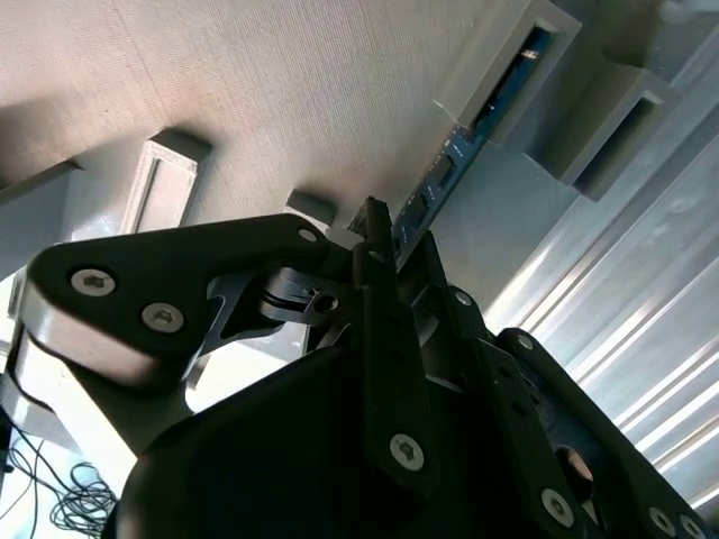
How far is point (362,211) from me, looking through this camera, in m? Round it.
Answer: 0.15 m
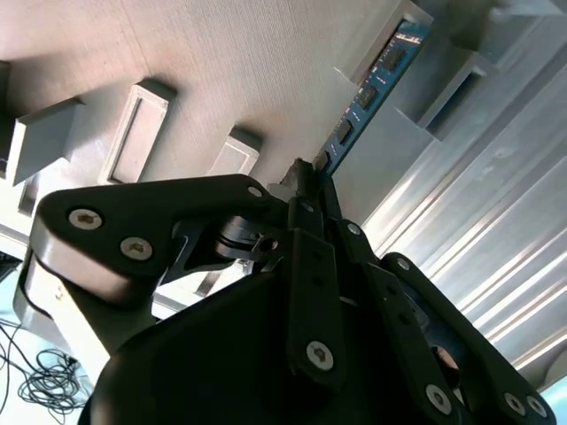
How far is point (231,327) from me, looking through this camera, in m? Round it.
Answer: 0.07 m
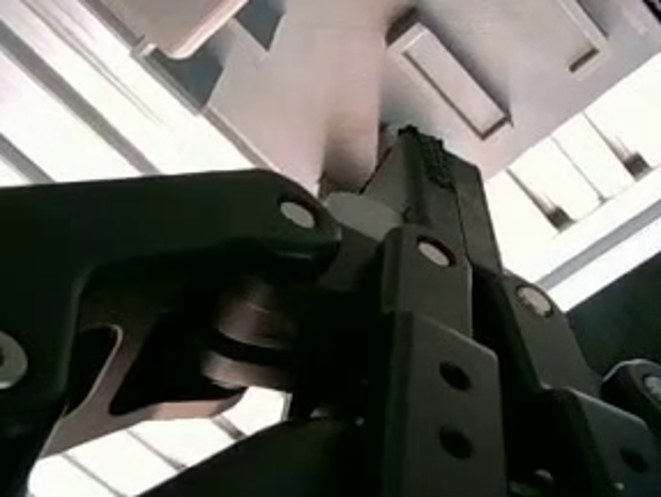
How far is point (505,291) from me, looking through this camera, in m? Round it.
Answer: 0.12 m
